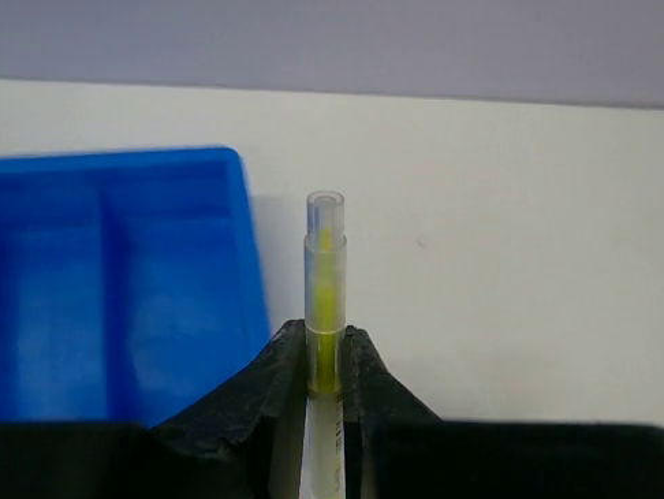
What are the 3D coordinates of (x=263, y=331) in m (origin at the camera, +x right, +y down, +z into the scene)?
(-0.038, 0.046, 0.300)

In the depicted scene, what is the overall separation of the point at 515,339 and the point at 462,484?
40.7 cm

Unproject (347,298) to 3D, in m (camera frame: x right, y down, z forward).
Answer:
(0.012, 0.037, 0.403)

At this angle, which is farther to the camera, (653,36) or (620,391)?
(653,36)

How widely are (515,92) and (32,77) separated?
412 mm

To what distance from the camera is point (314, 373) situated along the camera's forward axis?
130mm

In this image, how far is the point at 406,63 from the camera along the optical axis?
0.453 metres

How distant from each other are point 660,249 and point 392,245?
0.247 meters

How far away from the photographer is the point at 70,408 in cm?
33.9

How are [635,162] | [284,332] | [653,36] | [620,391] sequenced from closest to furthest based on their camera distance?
[284,332], [620,391], [653,36], [635,162]

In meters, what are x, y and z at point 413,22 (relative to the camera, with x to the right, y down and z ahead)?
(0.062, -0.172, 0.414)

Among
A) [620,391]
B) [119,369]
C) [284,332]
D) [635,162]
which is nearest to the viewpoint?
[284,332]

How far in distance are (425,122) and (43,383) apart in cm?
36.2

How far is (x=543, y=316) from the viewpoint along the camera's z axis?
422mm

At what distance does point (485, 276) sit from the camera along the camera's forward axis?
428 mm

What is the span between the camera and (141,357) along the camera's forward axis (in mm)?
360

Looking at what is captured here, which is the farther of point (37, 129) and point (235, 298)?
point (37, 129)

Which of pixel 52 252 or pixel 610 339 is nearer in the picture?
pixel 52 252

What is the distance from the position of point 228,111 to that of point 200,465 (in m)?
0.437

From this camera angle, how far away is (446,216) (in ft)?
1.462

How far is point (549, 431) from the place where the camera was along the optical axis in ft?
0.107

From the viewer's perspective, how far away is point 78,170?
0.320 m

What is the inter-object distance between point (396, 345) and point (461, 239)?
107 millimetres
